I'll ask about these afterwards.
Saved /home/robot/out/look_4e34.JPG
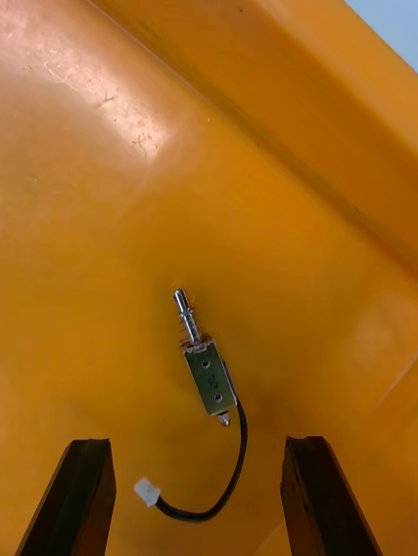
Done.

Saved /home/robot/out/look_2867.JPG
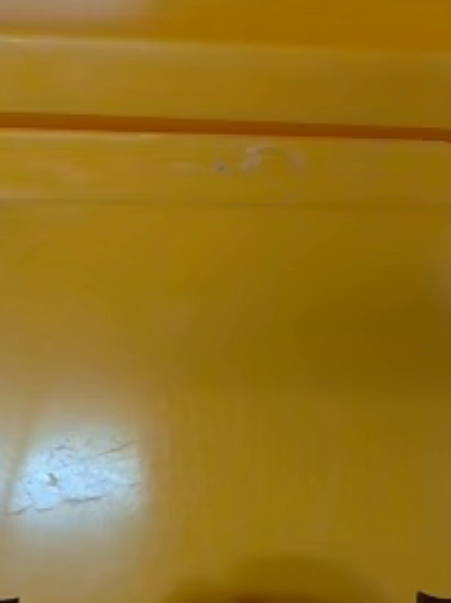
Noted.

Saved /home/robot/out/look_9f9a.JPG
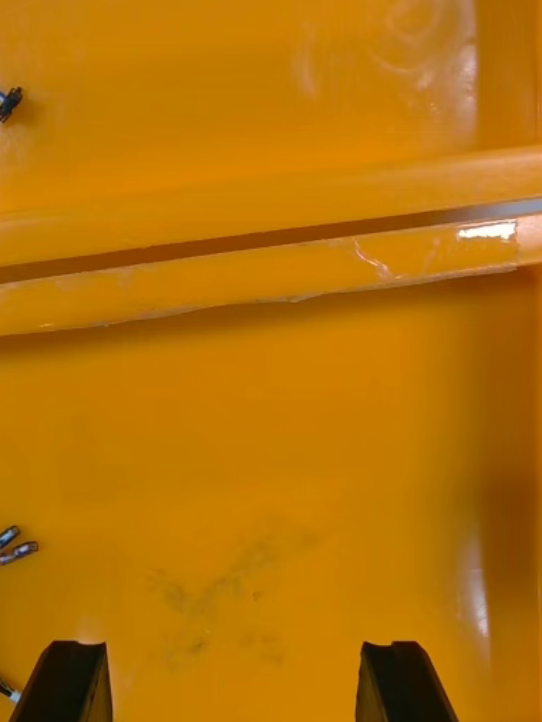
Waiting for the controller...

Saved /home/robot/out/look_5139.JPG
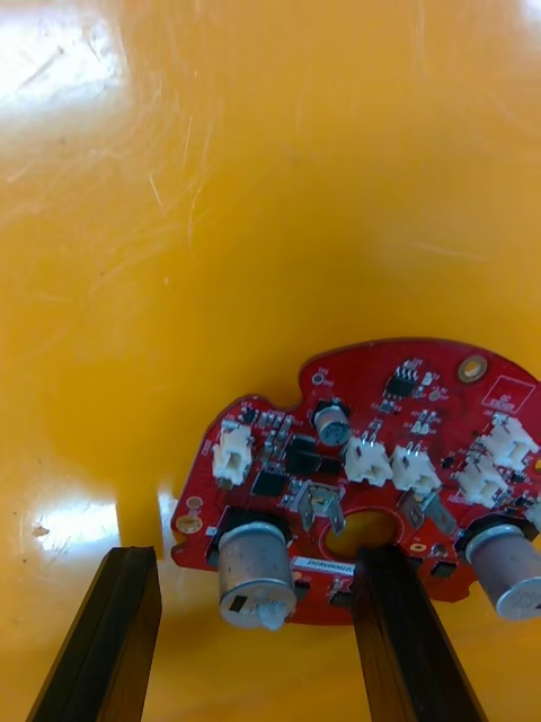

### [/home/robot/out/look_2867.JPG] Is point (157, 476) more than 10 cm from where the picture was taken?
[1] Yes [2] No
1

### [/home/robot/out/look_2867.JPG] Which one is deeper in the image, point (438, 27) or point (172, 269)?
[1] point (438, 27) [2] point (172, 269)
2

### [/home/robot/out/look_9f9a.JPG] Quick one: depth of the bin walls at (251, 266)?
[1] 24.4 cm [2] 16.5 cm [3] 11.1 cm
2

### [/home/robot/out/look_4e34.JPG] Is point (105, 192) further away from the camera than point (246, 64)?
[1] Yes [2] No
1

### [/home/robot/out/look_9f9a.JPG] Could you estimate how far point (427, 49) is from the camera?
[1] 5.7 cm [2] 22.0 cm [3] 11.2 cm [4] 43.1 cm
2

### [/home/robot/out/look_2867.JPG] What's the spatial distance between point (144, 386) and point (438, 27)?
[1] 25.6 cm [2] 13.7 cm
2

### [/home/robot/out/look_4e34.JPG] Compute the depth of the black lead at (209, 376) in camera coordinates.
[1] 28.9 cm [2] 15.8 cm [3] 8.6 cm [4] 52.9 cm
2

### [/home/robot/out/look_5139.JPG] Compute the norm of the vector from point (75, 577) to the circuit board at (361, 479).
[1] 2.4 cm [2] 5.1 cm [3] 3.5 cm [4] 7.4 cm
4

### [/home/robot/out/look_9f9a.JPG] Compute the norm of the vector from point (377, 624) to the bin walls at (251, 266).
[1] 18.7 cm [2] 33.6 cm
1

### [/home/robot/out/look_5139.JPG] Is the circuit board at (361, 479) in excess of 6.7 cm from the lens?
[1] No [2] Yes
2

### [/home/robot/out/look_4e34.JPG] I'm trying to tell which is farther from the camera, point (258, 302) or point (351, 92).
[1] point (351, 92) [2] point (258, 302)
2

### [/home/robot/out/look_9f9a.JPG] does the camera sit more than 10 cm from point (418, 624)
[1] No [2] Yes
2

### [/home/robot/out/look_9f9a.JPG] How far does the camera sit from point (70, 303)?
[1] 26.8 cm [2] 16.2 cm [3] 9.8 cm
2

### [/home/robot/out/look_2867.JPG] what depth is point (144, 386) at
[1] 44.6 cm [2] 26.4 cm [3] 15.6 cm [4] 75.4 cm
2

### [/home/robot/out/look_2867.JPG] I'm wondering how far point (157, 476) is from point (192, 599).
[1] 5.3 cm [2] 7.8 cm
1

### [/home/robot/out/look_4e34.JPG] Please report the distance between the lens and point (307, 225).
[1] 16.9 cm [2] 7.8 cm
1

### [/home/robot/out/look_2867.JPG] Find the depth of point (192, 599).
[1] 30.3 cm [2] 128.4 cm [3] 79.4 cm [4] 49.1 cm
1

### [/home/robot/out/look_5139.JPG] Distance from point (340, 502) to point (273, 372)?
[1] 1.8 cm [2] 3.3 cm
2

